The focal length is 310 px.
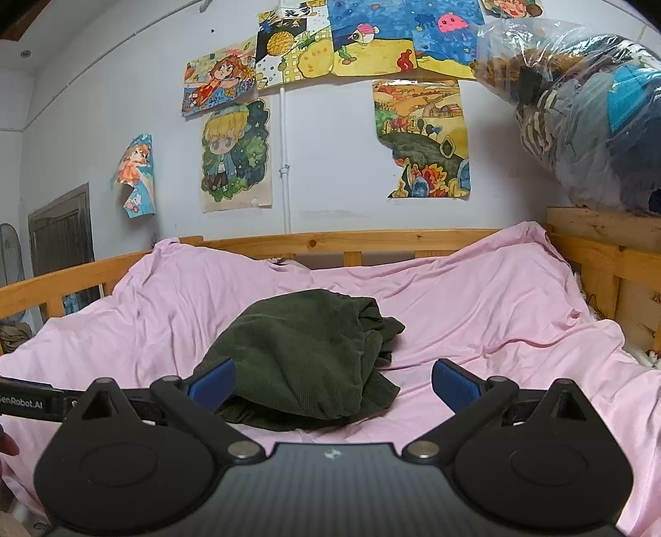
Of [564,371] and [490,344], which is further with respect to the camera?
[490,344]

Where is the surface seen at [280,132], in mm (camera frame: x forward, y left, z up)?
(845, 162, 464)

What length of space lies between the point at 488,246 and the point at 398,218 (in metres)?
0.26

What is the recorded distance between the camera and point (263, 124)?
0.85 metres

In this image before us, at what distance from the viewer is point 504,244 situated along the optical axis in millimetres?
688

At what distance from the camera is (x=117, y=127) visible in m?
0.95

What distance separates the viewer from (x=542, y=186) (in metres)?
0.73

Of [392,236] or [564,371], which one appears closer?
[564,371]

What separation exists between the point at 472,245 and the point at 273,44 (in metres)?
0.89

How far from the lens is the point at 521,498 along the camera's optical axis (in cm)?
3.7

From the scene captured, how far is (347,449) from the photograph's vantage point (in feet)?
0.19

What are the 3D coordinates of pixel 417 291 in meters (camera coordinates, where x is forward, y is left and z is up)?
(0.670, -0.187, -0.016)

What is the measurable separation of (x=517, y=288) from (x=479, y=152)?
1.497 feet

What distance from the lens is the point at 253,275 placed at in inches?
29.45

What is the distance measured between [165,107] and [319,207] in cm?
75.3

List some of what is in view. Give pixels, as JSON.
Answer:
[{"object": "black bar", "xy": [28, 403]}]

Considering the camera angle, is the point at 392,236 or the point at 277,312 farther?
the point at 392,236

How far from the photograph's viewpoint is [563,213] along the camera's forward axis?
1.994 ft
